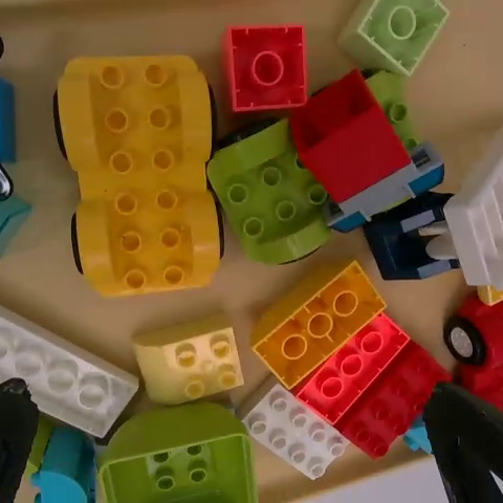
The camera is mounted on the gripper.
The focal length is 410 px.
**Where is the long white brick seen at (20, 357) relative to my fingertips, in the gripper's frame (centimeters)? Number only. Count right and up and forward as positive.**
(-9.3, -4.8, 7.3)

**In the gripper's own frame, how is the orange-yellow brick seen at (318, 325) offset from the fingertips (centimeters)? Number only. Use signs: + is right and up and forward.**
(4.5, -4.8, 9.8)

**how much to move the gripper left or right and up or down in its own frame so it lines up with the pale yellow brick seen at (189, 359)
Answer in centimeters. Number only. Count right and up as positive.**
(-1.8, -5.7)

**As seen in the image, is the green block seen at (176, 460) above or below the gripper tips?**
Below

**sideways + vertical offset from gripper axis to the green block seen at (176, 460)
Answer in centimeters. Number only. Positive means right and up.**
(-2.6, -10.9)

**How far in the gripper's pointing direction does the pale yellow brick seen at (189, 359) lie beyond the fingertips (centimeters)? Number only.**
8.2

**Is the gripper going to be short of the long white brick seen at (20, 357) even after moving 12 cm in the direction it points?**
No

